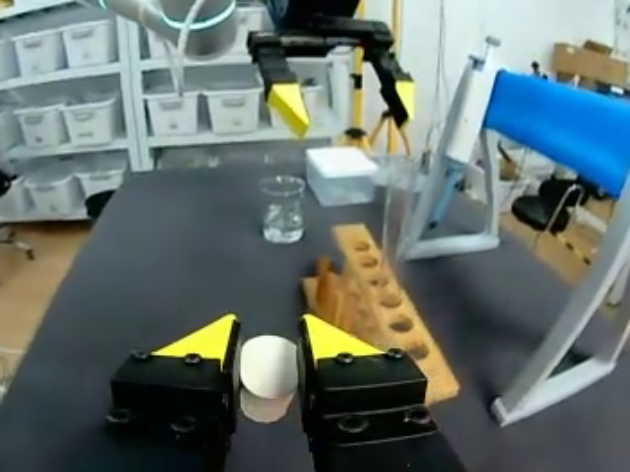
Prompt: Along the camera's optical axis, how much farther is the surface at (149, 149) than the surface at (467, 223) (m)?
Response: 1.26 m

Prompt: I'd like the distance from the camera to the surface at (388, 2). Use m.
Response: 2.17 m

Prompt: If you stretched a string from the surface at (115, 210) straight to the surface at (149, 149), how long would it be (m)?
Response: 1.43 m

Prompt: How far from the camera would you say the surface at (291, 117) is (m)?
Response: 0.26 m

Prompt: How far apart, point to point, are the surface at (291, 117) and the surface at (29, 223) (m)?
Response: 2.50 m

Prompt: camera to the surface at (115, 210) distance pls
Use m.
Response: 0.62 m

